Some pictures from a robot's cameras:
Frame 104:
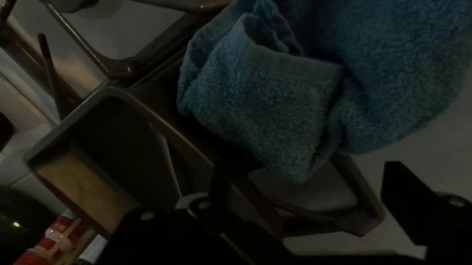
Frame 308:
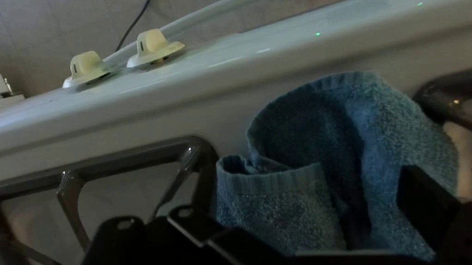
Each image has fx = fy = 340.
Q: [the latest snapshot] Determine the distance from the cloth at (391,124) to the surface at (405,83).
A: 4.7 cm
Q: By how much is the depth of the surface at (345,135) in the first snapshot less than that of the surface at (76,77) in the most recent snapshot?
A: 9.3 cm
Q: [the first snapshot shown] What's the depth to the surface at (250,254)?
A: 8.6 cm
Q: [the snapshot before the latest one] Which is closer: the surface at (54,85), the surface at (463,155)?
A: The surface at (463,155)
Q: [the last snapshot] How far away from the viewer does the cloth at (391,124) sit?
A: 18.5 cm
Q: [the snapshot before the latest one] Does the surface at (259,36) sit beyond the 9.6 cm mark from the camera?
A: Yep
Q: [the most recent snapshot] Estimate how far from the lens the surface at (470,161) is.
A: 22.9 cm
